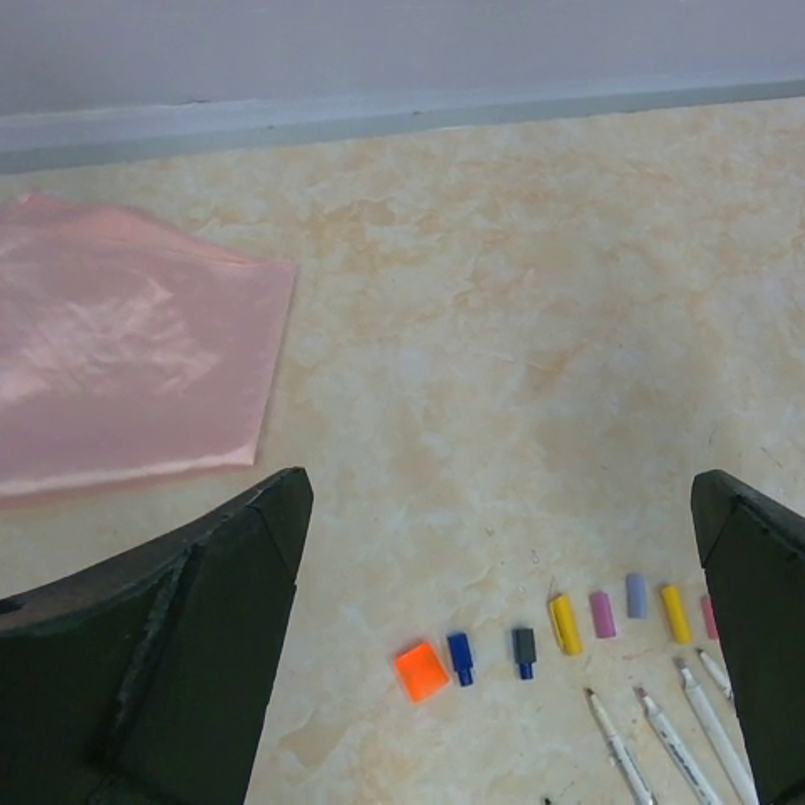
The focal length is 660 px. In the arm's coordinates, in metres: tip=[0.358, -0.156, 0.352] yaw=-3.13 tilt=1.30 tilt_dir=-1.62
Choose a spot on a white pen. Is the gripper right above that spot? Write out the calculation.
White pen: at (619, 745)
Spot straight below the gripper: (411, 626)
Error right in the picture ≈ 0.145 m
Error up in the picture ≈ -0.075 m
Picture right, in the arm's axes = (cos(yaw), sin(yaw)) = (cos(-3.13), sin(-3.13)) = (-1.000, -0.012)
Picture up, in the arm's axes = (-sin(yaw), cos(yaw)) = (0.012, -1.000)
Move = error right × picture right + error up × picture up = 0.145 × (-1.000, -0.012) + (-0.075) × (0.012, -1.000) = (-0.146, 0.073) m
New position = tip + move = (0.358, -0.156) + (-0.146, 0.073) = (0.212, -0.083) m
Length of the move = √((-0.146)² + 0.073²) = 0.163 m
Lined up (within 0.02 m)? 0.163 ≥ 0.02, so no
